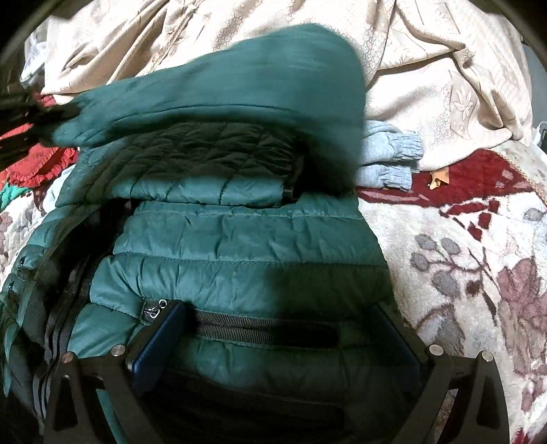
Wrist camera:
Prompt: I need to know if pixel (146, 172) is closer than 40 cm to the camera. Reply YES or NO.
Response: YES

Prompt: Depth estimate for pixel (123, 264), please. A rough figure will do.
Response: In camera coordinates, pixel (123, 264) has a depth of 12 cm.

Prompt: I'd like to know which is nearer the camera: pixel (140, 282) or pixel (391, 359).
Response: Comparing how far pixel (140, 282) and pixel (391, 359) are from the camera, the nearer is pixel (391, 359).

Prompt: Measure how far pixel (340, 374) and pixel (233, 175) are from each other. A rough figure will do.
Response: Between pixel (340, 374) and pixel (233, 175), the distance is 16 cm.

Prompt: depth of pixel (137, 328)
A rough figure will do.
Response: The distance between the lens and pixel (137, 328) is 9 cm.

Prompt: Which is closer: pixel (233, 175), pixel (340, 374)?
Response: Weighing pixel (233, 175) against pixel (340, 374) for camera distance, the nearer is pixel (340, 374).

